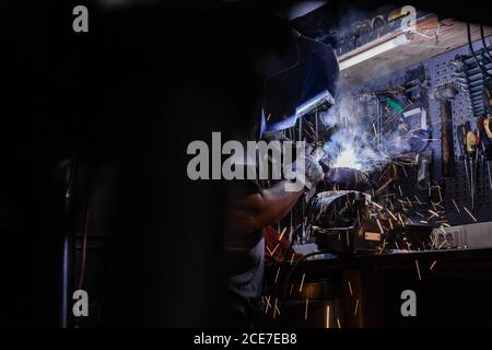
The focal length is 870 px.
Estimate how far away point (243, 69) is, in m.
1.928
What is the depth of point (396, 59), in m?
4.289
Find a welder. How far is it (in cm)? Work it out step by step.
Pixel: (274, 202)
Edges: (229, 325), (309, 41)
Size in the image = √((309 - 229)² + (325 - 41)²) = 295 px
Actual size ≈ 87.8 cm
Depth = focal length · actual size / size in the image = 870 · 87.8 / 295 = 258.9 cm
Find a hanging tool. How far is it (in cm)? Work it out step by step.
Pixel: (446, 128)
Edges: (446, 84), (448, 176)
Size in the image = √((448 - 446)² + (176 - 84)²) = 92 px
Actual size ≈ 42.5 cm
Depth = focal length · actual size / size in the image = 870 · 42.5 / 92 = 401.9 cm
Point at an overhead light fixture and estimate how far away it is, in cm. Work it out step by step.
Pixel: (374, 51)
Edges: (340, 66), (407, 37)
Size in the image = √((407 - 340)² + (66 - 37)²) = 73 px
Actual size ≈ 34.6 cm
Depth = focal length · actual size / size in the image = 870 · 34.6 / 73 = 412.4 cm
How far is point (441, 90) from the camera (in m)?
4.131
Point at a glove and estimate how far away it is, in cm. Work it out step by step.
Pixel: (308, 170)
Edges: (302, 183), (316, 148)
Size in the image = √((316 - 302)² + (183 - 148)²) = 38 px
Actual size ≈ 13.1 cm
Depth = focal length · actual size / size in the image = 870 · 13.1 / 38 = 299.9 cm
